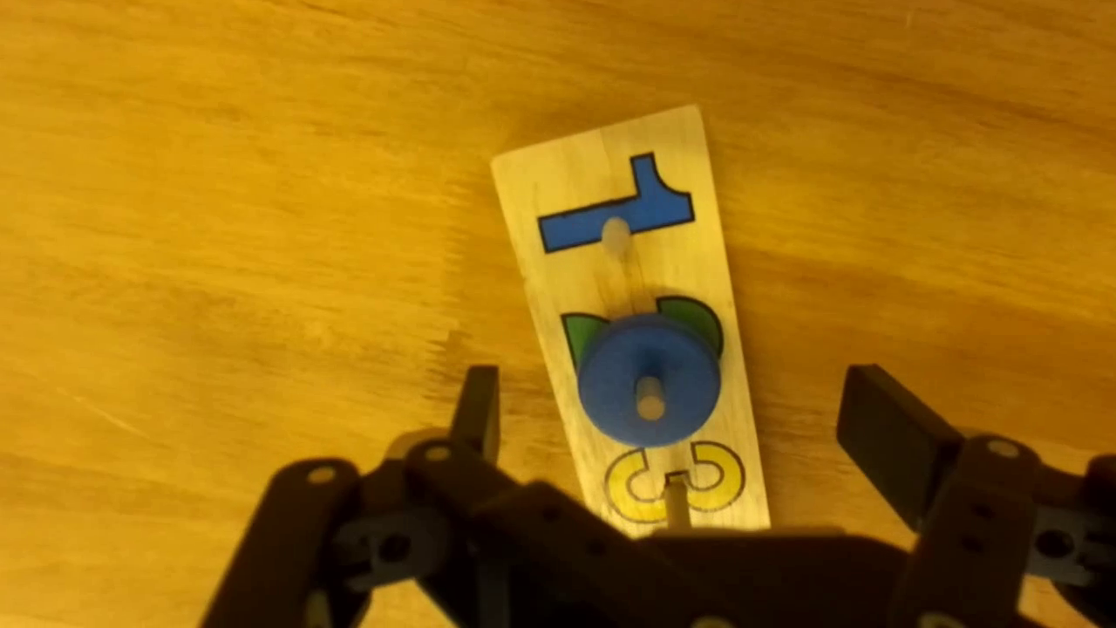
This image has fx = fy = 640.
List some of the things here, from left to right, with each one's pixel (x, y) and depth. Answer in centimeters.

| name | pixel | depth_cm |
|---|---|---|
| wooden number peg board | [615, 231] | 17.2 |
| blue wooden disc | [629, 349] | 17.1 |

